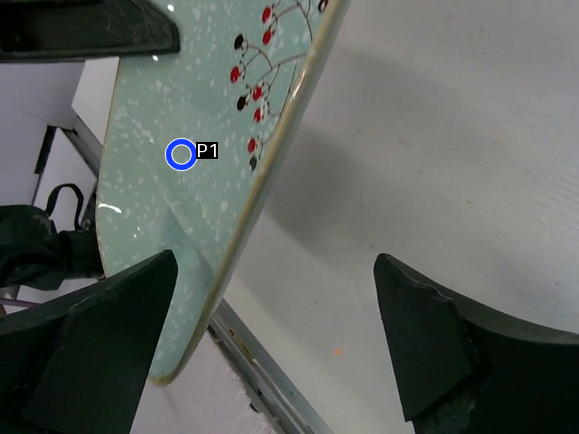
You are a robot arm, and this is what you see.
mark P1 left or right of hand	left
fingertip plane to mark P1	3.5 centimetres
